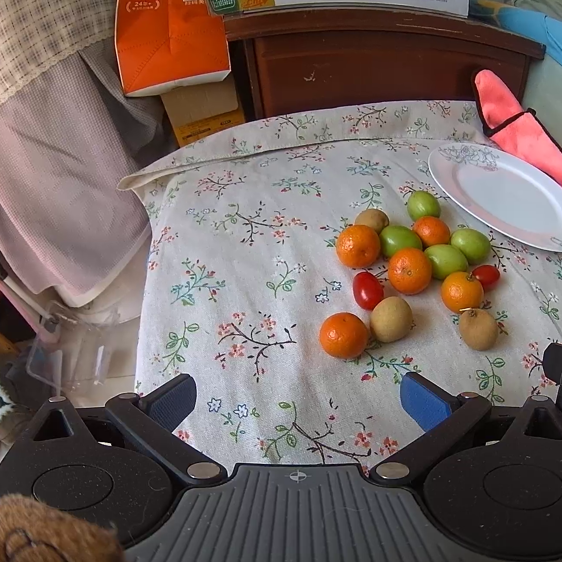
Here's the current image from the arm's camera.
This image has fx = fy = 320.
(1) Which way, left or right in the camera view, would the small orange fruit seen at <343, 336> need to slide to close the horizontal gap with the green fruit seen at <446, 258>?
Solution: right
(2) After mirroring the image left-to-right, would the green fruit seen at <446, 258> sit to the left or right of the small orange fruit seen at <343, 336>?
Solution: left
